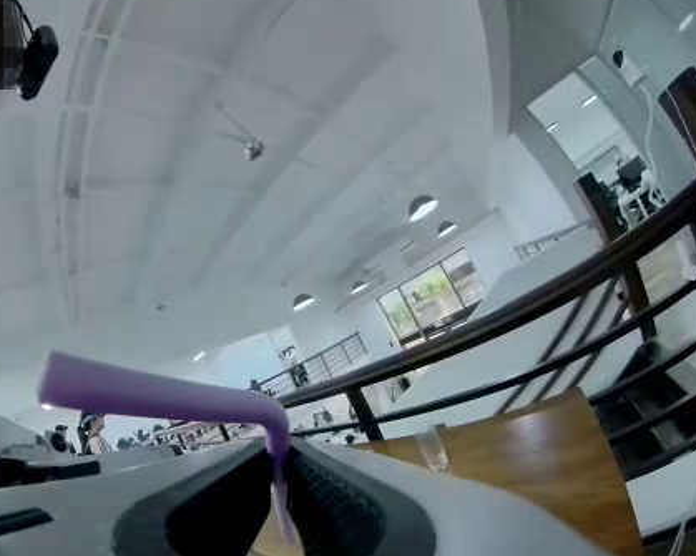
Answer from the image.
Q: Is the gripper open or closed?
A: The gripper is closed on a purple tube.
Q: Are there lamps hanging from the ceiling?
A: Yes, several.
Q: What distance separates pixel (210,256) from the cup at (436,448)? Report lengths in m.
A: about 4.93m
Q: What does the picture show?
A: A tilted wide-angle view of a bright indoor space with a white ceiling, dark railings and a wooden surface, with a bent purple tube held at the gripper in front.
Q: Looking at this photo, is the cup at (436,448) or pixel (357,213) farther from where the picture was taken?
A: pixel (357,213)
